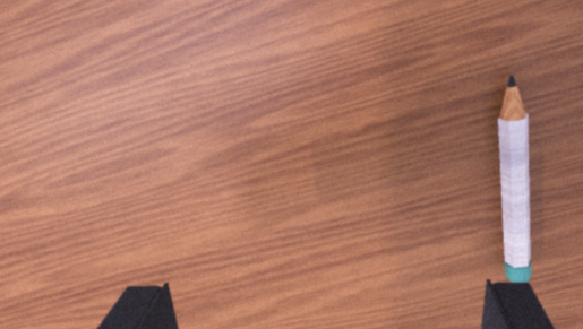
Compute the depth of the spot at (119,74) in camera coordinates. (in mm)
167 mm
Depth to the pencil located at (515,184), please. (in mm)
151 mm
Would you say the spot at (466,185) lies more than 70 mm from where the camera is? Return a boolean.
true
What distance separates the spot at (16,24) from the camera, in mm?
165 mm
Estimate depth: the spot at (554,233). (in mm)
168 mm
